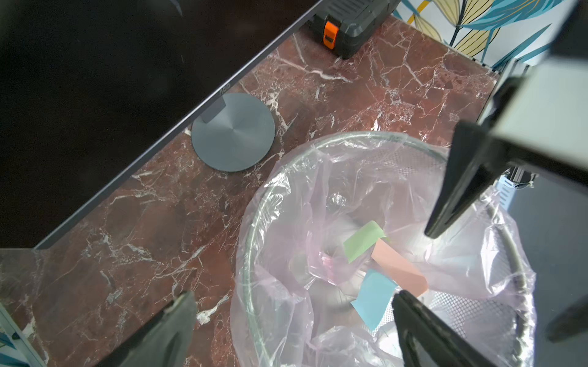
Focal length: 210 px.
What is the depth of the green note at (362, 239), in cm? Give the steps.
Actual span: about 6.5 cm
Edge pixels: (345, 253), (379, 227)
Apparent span = sqrt((379 - 345)^2 + (253 - 227)^2) = 43 px
Depth = focal length * actual span / apparent span = 210 * 6.5 / 43 = 31.7 cm
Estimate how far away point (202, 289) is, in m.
0.405
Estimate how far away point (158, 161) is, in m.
0.480
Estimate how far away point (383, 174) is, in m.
0.237
